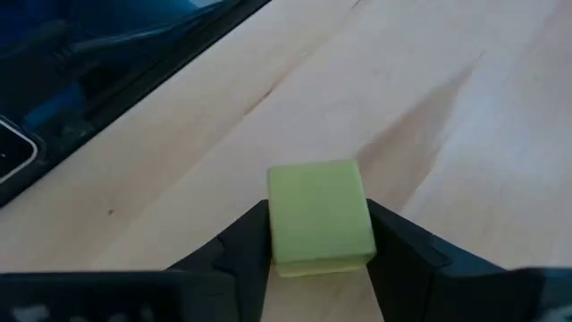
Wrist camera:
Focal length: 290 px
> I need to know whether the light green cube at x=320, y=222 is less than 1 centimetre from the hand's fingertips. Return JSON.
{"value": false}
